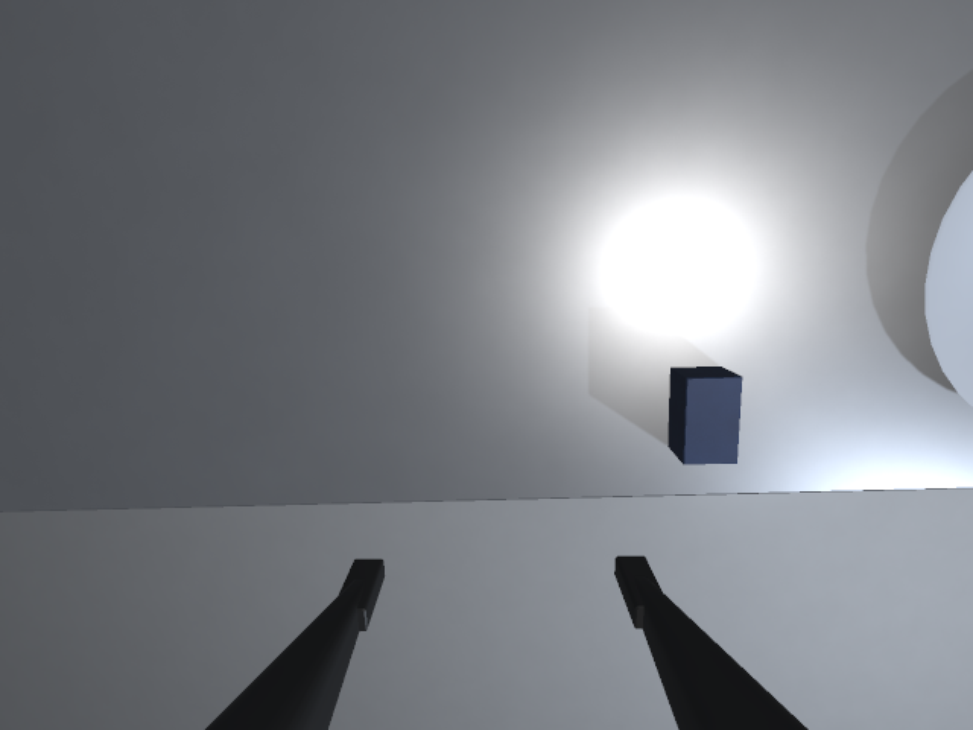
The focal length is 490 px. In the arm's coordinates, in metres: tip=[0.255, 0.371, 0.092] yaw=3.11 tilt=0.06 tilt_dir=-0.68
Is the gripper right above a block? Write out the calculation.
Block: pixel (704, 414)
Where the gripper would land: (508, 412)
Gap right in the image ~ 0.127 m
Gap up in the image ~ 0.009 m
Image right, in the arm's axes = (cos(yaw), sin(yaw)) = (cos(3.11), sin(3.11)) = (-1.000, 0.032)
Image up, in the arm's axes = (-sin(yaw), cos(yaw)) = (-0.032, -1.000)
Move = gap right * image right + gap up * image up = 0.127 * (-1.000, 0.032) + 0.009 * (-0.032, -1.000) = (-0.127, -0.005) m
Goal = tip + move = (0.255, 0.371) + (-0.127, -0.005) = (0.128, 0.366) m
Distance to move = sqrt((-0.127)**2 + (-0.005)**2) = 0.127 m
Lined up (within 0.02 m)? 0.127 >= 0.02, so no
